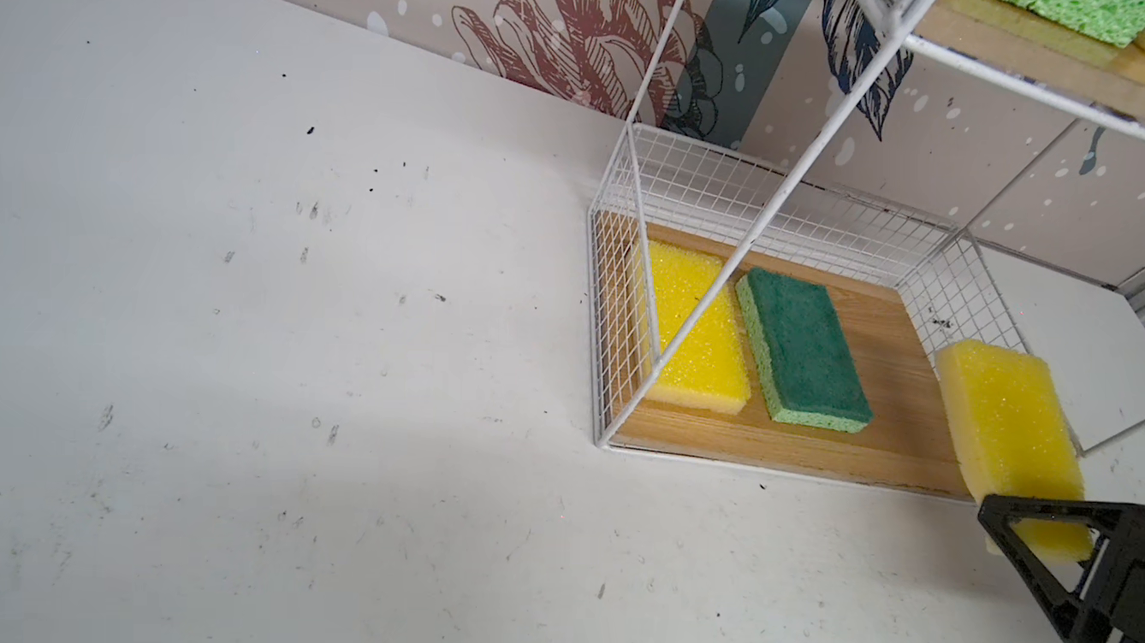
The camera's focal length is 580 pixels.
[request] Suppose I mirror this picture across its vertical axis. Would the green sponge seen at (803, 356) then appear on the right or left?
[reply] left
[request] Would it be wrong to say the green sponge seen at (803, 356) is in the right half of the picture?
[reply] no
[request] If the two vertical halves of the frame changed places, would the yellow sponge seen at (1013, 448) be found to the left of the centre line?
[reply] yes
